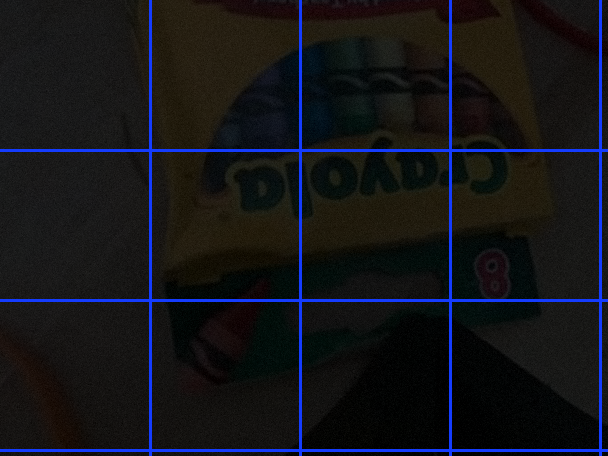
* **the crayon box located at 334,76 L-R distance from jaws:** 0.7 inches left
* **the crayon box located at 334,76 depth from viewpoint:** 3.8 inches
